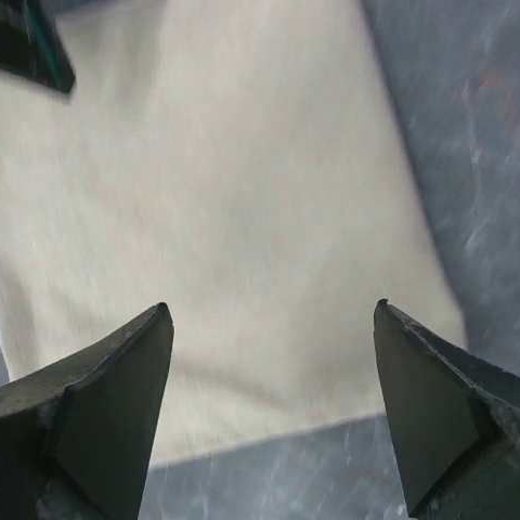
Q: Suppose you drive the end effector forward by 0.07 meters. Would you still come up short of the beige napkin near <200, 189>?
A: yes
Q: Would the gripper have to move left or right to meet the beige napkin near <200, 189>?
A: Going by the photo, left.
